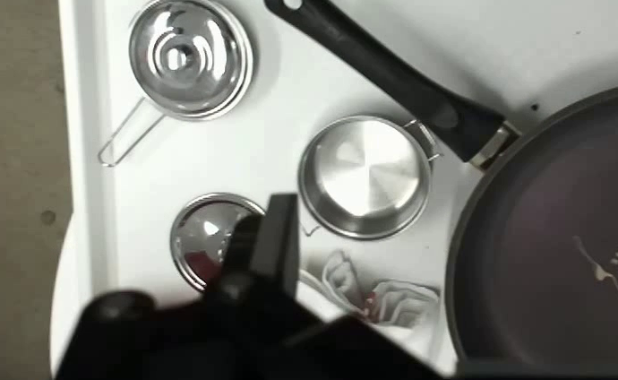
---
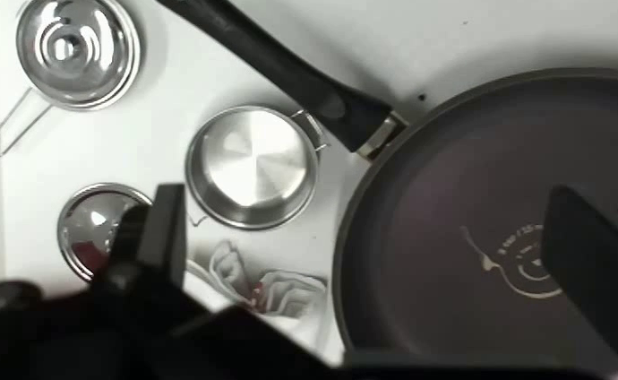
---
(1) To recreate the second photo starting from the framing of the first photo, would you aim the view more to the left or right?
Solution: Right
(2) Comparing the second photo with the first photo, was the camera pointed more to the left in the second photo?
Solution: No
